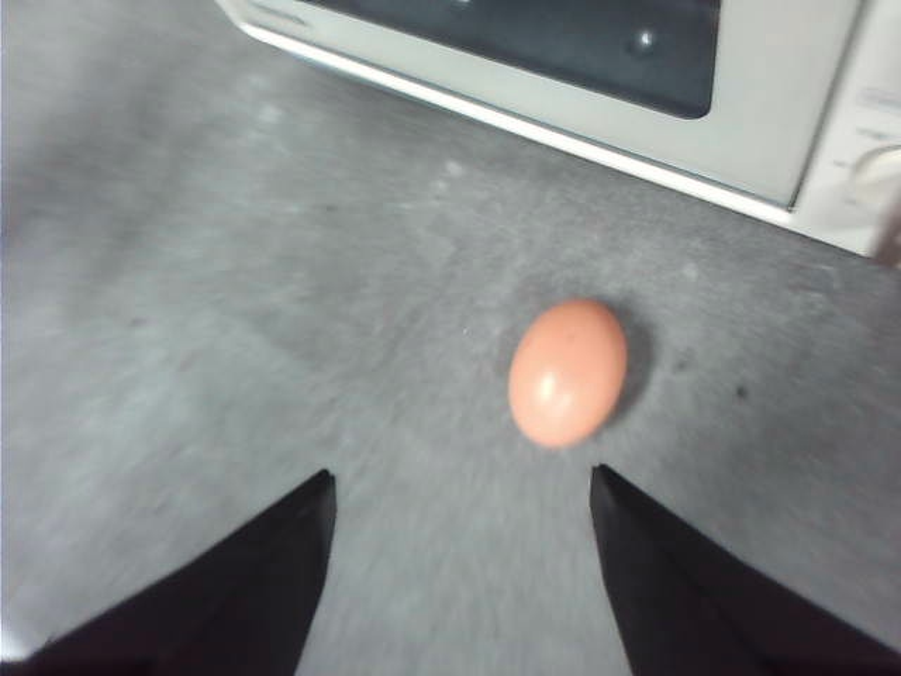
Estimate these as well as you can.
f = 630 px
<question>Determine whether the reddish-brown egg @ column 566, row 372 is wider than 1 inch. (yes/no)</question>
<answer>Yes.</answer>
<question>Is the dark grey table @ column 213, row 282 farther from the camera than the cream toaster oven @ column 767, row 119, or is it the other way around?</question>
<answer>The dark grey table.</answer>
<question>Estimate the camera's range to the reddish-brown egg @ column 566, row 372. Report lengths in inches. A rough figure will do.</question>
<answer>9 inches.</answer>
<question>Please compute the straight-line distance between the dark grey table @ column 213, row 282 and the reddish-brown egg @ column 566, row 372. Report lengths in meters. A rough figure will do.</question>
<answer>0.20 meters.</answer>
